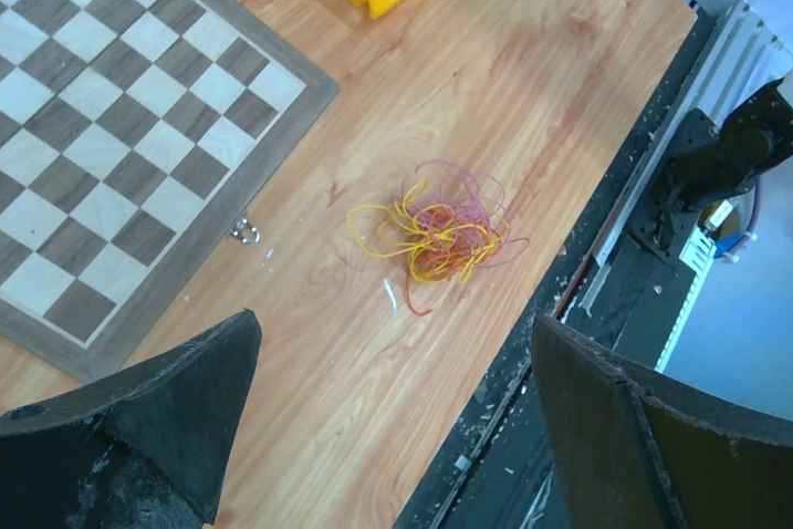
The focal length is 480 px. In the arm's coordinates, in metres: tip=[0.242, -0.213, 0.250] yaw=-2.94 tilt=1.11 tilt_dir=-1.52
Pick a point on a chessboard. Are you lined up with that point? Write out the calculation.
Chessboard: at (120, 111)
Where the gripper would land if lowered straight down: (301, 347)
Error right in the image ≈ -0.139 m
Error up in the image ≈ 0.161 m
Image right, in the arm's axes = (cos(yaw), sin(yaw)) = (cos(-2.94), sin(-2.94)) = (-0.980, -0.200)
Image up, in the arm's axes = (-sin(yaw), cos(yaw)) = (0.200, -0.980)
Move = error right * image right + error up * image up = -0.139 * (-0.980, -0.200) + 0.161 * (0.200, -0.980) = (0.168, -0.130) m
New position = tip + move = (0.242, -0.213) + (0.168, -0.130) = (0.410, -0.343) m
Distance to move = sqrt(0.168^2 + (-0.130)^2) = 0.212 m
Lined up (within 0.02 m)? 0.212 >= 0.02, so no
